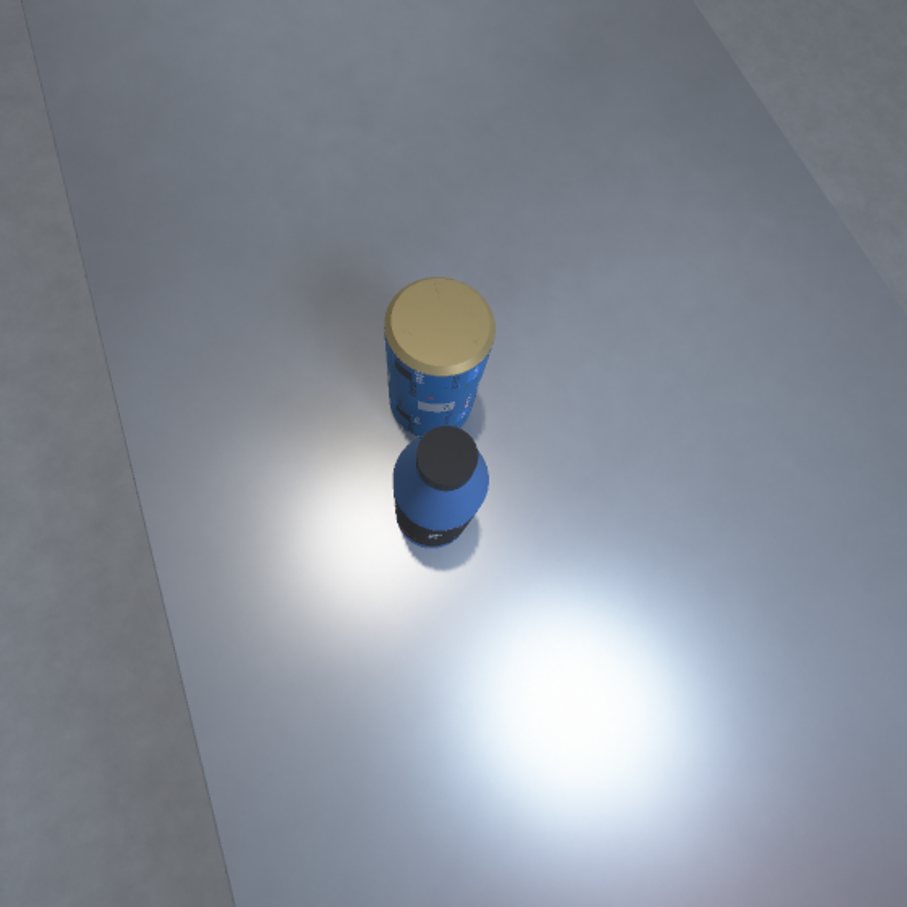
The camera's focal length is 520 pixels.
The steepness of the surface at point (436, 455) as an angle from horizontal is 0°.
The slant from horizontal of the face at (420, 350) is 1°.
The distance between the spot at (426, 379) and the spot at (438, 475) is 3.1 in.
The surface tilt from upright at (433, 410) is 0°.
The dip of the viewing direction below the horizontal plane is 72°.
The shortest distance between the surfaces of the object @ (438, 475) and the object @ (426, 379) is 1.2 in.
